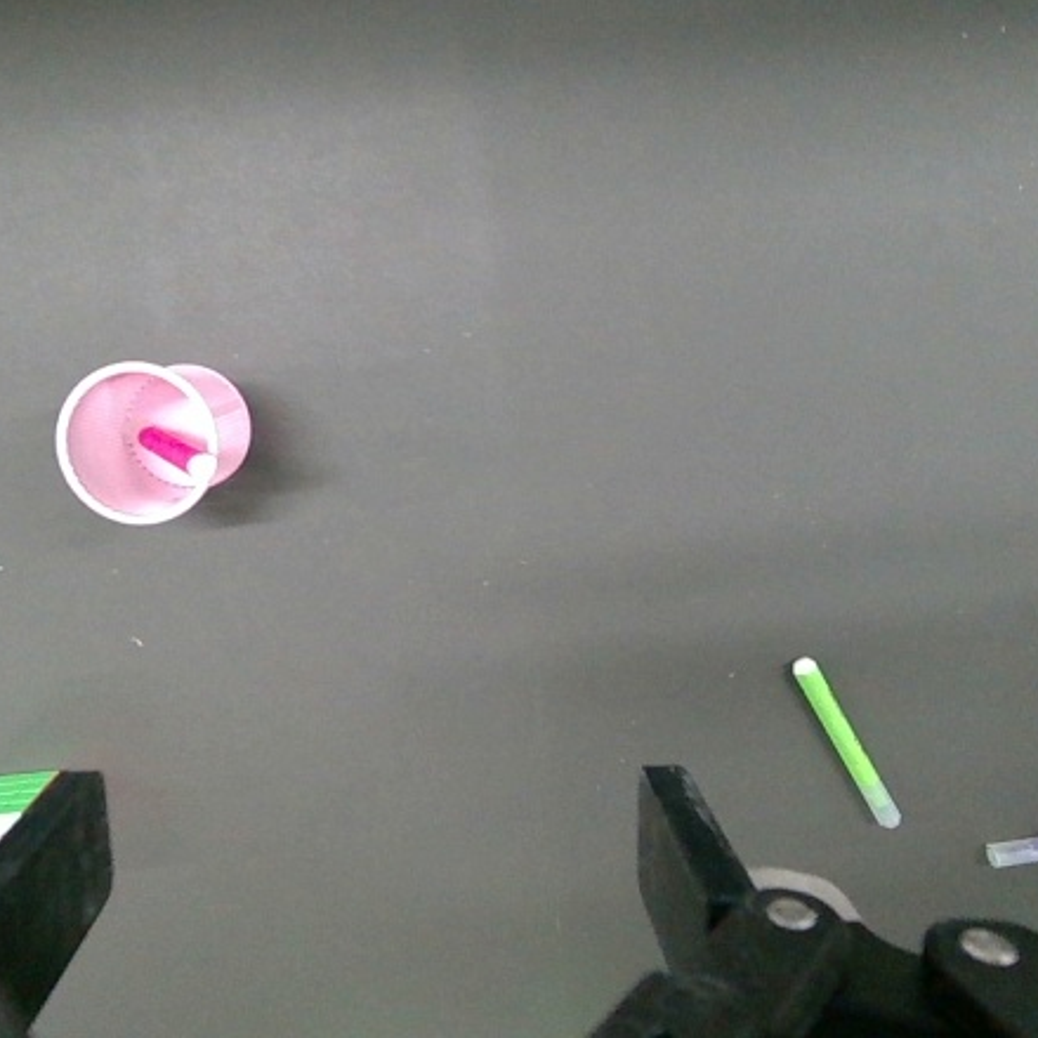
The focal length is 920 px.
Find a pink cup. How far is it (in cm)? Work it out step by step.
Position in the image: (232, 414)
Endpoints: (57, 443), (248, 443)
Span in pixels = 248 - 57 = 191 px
Physical span: about 11.5 cm
Distance from the camera = focal length * physical span / span in pixels = 920 * 11.5 / 191 = 55.4 cm
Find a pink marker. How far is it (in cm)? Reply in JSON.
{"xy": [173, 451], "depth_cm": 59.0}
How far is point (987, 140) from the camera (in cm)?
55.4
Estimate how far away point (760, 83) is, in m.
0.554
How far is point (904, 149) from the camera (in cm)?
55.7
